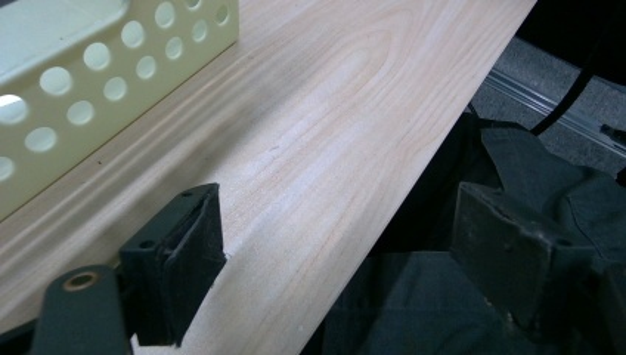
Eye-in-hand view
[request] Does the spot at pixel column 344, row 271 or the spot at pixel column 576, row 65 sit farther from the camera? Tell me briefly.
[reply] The spot at pixel column 576, row 65 lies farther out.
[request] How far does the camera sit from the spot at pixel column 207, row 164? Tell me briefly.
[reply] About 13.6 centimetres from the camera.
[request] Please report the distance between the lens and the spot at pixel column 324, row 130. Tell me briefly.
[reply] The spot at pixel column 324, row 130 sits about 15.2 centimetres away.
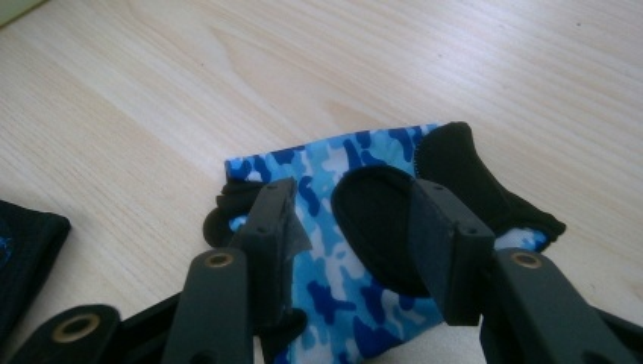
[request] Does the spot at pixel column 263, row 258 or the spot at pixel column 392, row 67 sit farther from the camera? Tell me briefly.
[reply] The spot at pixel column 392, row 67 lies farther out.
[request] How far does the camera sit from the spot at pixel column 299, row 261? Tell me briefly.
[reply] About 11.7 centimetres from the camera.
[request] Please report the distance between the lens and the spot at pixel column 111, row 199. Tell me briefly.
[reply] The spot at pixel column 111, row 199 sits about 14.1 centimetres away.
